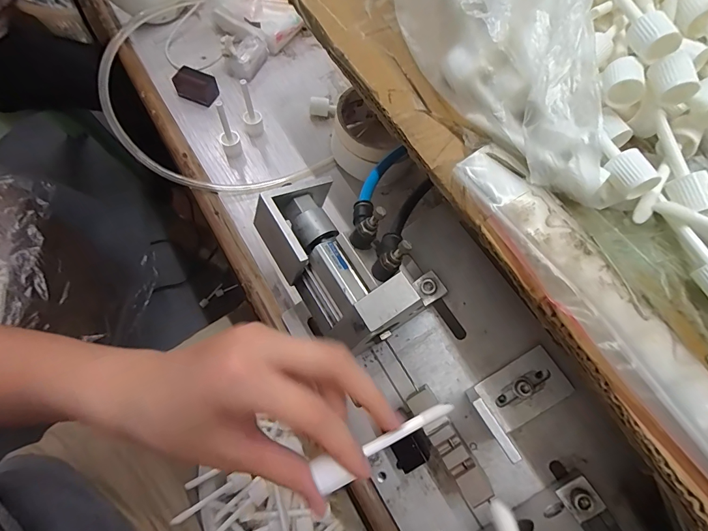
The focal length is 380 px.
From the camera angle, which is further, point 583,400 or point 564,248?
point 583,400

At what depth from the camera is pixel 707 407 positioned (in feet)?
0.518

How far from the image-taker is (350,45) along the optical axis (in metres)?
0.259

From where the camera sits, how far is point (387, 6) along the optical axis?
27.7 cm

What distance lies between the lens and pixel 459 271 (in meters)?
0.284

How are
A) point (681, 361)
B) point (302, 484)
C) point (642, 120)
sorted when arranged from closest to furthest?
point (681, 361) < point (302, 484) < point (642, 120)

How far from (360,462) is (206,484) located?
0.309 metres

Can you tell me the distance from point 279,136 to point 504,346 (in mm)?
303

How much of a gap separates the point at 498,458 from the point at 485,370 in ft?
0.185

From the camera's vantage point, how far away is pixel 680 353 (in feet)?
0.544

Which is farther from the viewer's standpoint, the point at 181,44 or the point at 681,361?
the point at 181,44

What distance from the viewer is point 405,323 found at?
11.29 inches

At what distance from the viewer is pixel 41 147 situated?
1208 mm

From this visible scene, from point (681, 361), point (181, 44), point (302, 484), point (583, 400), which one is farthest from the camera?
point (181, 44)

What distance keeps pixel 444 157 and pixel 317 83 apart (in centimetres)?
27.1

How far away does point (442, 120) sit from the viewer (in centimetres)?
23.2

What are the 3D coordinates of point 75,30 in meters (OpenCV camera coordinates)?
(-0.531, -0.448, 0.707)

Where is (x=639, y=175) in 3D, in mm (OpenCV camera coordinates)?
(147, -47, 194)

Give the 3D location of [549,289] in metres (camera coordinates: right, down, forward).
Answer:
(0.092, 0.011, 0.178)

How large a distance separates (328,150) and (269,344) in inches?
10.18

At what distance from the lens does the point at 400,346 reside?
28.4cm

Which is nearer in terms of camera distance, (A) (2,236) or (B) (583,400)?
(B) (583,400)
